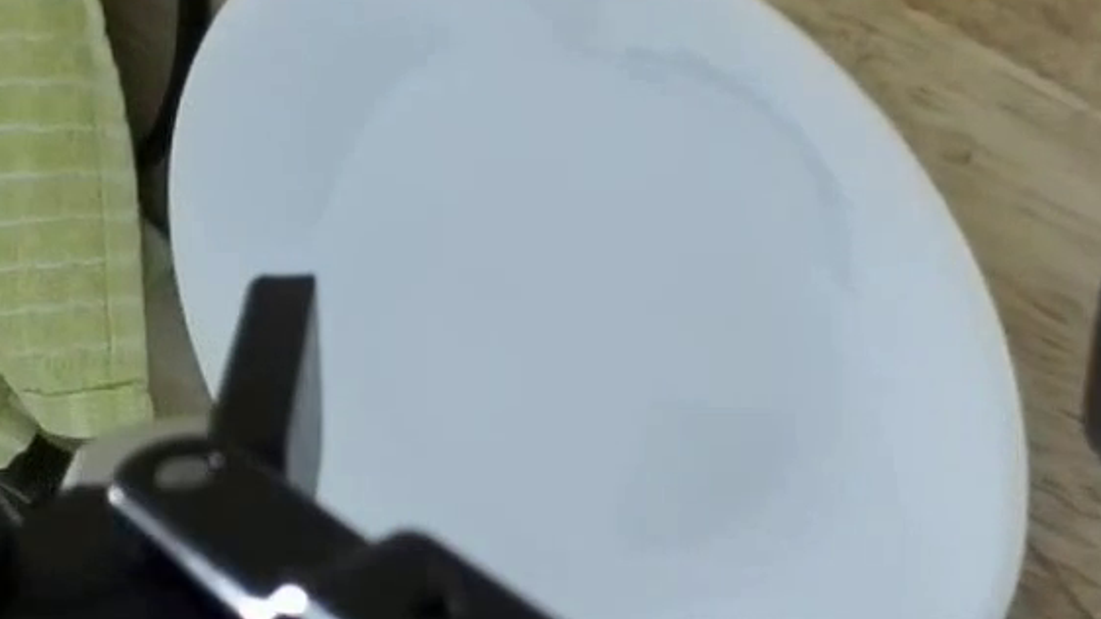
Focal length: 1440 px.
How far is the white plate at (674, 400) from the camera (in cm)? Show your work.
True size ≈ 16.3 cm
Edge pixels: (188, 80), (1025, 483)
Size in pixels = sqrt((1025 - 188)^2 + (483 - 80)^2) = 929 px
Distance = focal length * true size / size in pixels = 1440 * 16.3 / 929 = 25.3 cm
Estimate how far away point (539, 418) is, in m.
0.274
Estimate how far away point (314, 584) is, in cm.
9.4
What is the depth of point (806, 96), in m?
0.208
